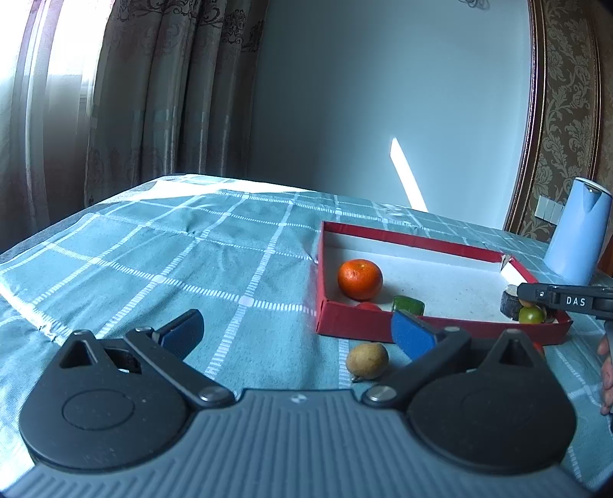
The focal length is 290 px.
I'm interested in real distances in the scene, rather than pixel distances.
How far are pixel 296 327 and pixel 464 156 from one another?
111.0 centimetres

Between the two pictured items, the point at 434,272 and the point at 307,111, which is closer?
the point at 434,272

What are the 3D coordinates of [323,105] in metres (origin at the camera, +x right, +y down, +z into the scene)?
(0.110, -0.600, 1.149)

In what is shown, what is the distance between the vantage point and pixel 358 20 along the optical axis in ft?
3.16

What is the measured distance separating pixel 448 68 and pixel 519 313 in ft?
3.59

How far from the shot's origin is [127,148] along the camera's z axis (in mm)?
738

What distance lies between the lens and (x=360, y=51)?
1.01 m

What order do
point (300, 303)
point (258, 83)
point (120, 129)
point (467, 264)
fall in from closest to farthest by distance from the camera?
1. point (300, 303)
2. point (467, 264)
3. point (120, 129)
4. point (258, 83)

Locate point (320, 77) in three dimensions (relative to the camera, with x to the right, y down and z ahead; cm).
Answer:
(9.6, -72.8, 111.2)

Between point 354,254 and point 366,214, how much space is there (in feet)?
0.72

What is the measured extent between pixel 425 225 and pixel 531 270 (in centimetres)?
25.9

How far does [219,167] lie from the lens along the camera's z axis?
1.19m

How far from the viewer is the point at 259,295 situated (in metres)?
0.26

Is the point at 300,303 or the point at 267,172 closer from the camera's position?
the point at 300,303

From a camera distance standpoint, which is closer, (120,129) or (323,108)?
(120,129)

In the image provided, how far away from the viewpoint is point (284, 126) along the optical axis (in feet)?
4.06

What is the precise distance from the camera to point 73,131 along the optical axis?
556 millimetres

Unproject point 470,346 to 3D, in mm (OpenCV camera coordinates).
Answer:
(62, 38, 85)

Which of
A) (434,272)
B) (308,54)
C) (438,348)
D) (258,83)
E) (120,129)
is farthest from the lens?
(258,83)

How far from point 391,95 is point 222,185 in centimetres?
85.0

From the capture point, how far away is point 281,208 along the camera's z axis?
50.4 centimetres

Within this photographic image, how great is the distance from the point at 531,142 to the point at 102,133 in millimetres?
1486

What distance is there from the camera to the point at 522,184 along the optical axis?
84.5cm
